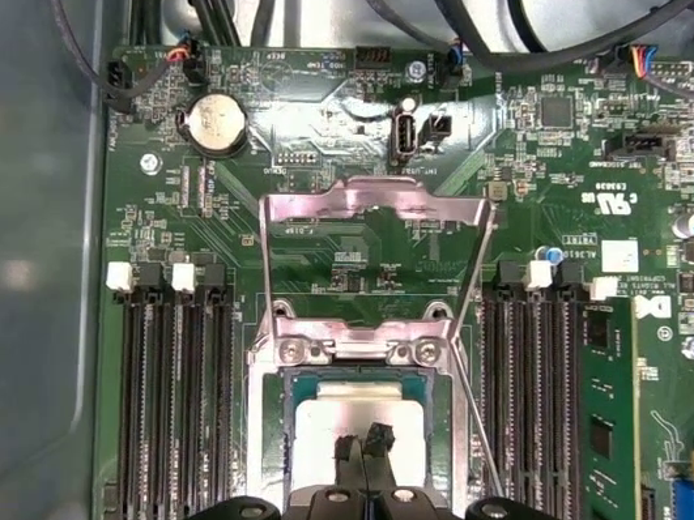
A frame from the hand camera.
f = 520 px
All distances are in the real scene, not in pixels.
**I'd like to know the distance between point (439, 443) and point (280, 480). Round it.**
6 cm

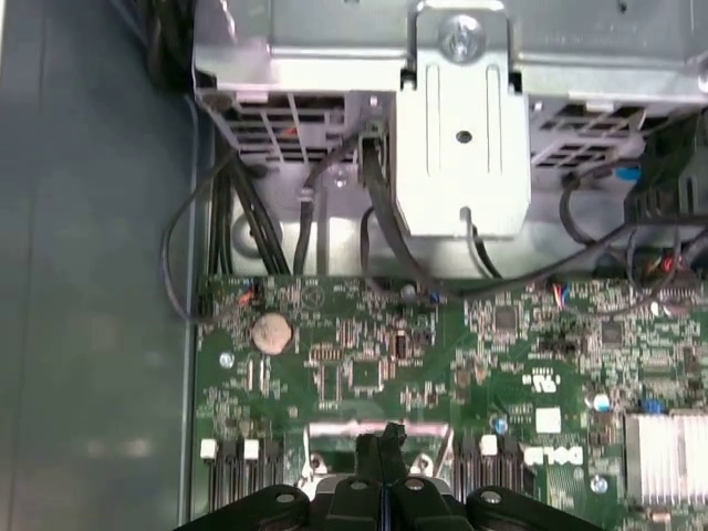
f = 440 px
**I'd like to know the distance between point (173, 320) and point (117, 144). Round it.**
9 cm

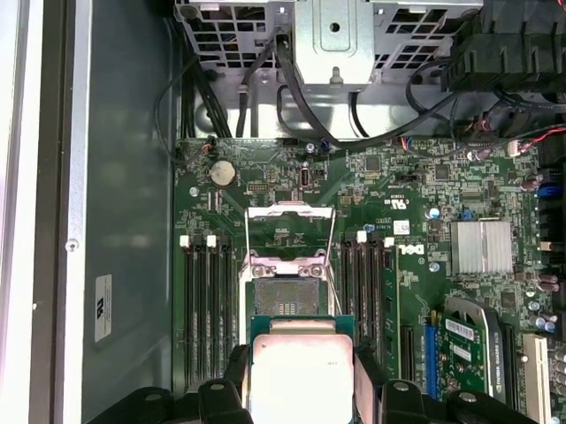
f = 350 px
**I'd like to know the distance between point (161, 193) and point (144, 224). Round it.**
4 cm

